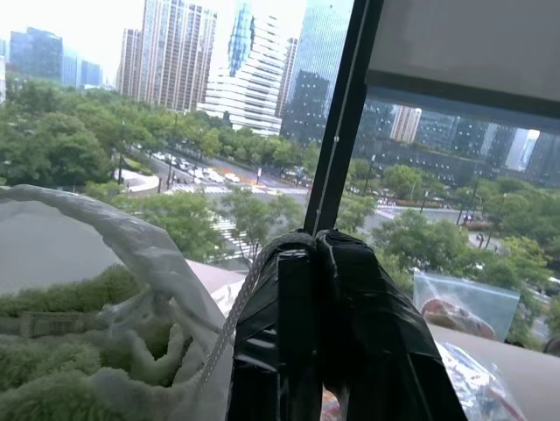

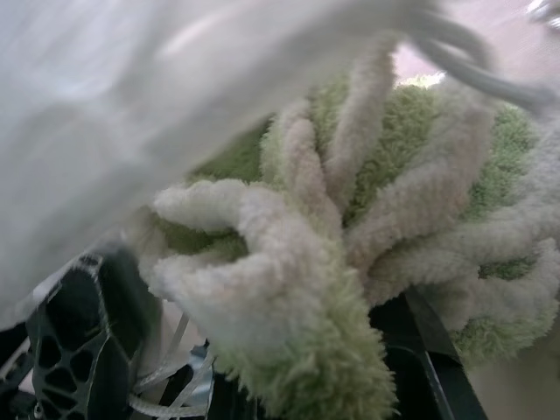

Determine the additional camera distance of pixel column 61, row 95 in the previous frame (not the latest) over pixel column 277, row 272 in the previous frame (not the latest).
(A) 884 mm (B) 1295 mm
(A) 884 mm
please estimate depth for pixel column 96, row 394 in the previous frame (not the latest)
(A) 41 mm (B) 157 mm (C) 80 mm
(B) 157 mm
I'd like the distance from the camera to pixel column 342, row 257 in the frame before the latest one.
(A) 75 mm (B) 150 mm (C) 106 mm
(A) 75 mm
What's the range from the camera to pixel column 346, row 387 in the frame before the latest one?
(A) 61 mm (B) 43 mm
(A) 61 mm
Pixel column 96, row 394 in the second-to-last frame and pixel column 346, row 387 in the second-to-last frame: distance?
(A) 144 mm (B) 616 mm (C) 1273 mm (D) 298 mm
(A) 144 mm
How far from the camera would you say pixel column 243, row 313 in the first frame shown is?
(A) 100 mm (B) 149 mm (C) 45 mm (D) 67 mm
(D) 67 mm
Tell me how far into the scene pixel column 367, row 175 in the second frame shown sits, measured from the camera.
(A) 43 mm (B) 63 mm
(B) 63 mm
